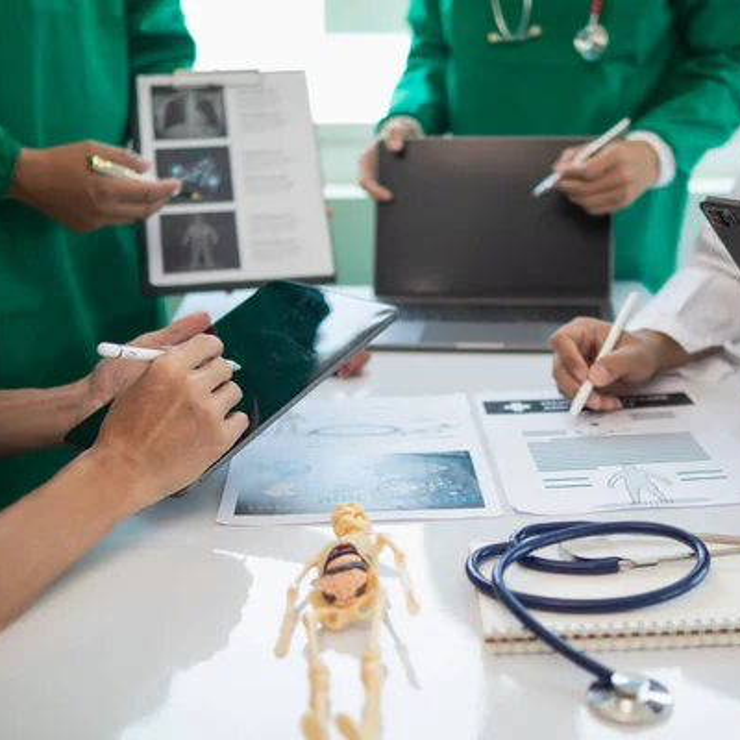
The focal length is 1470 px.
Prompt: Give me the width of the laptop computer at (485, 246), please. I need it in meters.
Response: It measures about 0.298 m.

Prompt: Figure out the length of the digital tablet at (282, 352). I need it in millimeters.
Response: It's 291 mm long.

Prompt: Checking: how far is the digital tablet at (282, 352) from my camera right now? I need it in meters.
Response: Maybe 1.268 m.

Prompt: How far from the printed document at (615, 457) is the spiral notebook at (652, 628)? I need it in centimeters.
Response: 28.0 cm or so.

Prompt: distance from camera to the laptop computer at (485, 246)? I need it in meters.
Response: Approximately 1.766 m.

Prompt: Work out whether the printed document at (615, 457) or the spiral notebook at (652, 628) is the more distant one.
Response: The printed document is further away.

